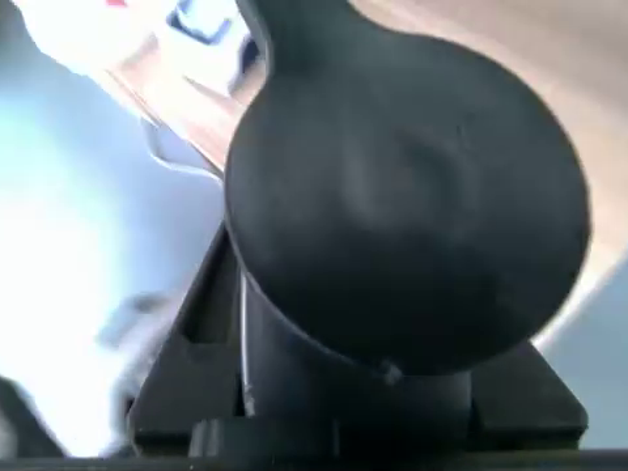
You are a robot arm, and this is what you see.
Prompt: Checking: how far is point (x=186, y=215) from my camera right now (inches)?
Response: 49.8 inches

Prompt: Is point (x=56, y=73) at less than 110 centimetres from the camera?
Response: no

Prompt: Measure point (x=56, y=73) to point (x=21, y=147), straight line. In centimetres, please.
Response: 33.1 centimetres

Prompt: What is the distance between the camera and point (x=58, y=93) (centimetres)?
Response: 155.8 centimetres

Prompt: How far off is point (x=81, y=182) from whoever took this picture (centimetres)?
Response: 139.6 centimetres

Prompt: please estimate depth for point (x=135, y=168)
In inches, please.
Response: 53.8 inches

